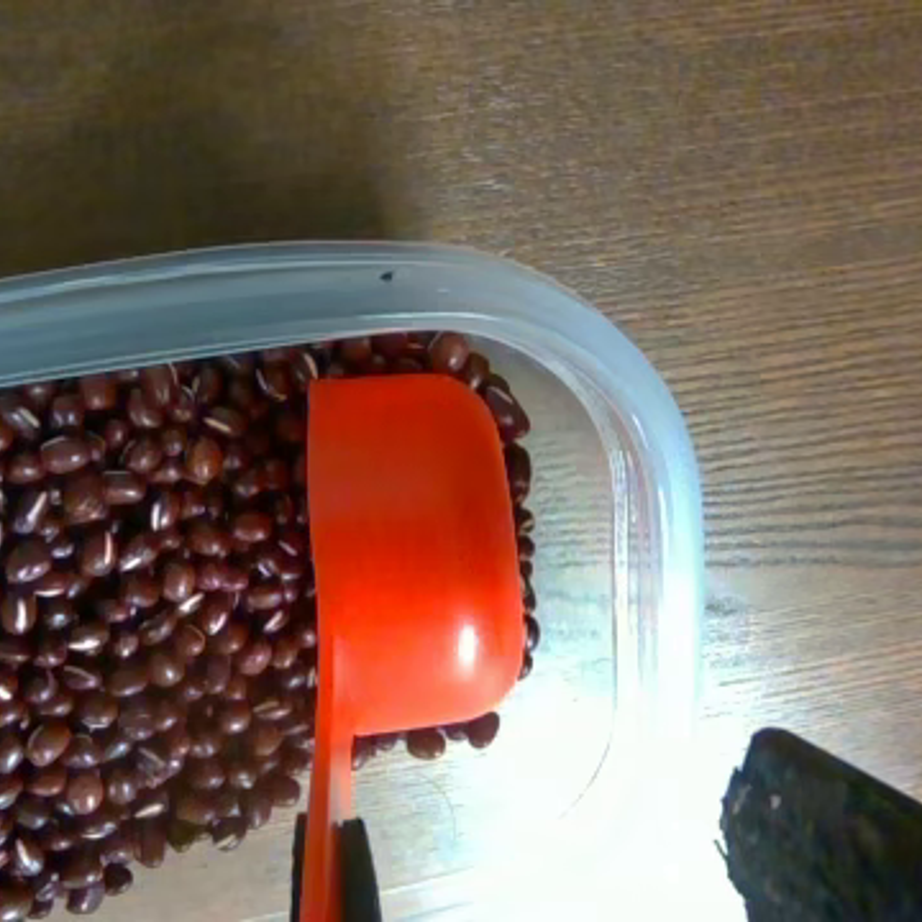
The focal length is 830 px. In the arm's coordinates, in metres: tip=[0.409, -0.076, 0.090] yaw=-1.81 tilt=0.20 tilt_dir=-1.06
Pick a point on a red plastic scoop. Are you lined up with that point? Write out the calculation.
Red plastic scoop: pixel (449, 605)
Going straight down, the gripper lands at: (301, 572)
Gap right in the image ≈ 0.020 m
Gap up in the image ≈ 0.004 m
Image right, in the arm's axes = (cos(yaw), sin(yaw)) = (cos(-1.81), sin(-1.81)) = (-0.237, -0.972)
Image up, in the arm's axes = (-sin(yaw), cos(yaw)) = (0.972, -0.237)
Move = gap right × image right + gap up × image up = 0.020 × (-0.237, -0.972) + 0.004 × (0.972, -0.237) = (-0.001, -0.020) m
Goal = tip + move = (0.409, -0.076) + (-0.001, -0.020) = (0.408, -0.096) m
Distance to move = √((-0.001)² + (-0.020)²) = 0.02002 m
Lined up (within 0.02 m)? 0.02002 ≥ 0.02, so no
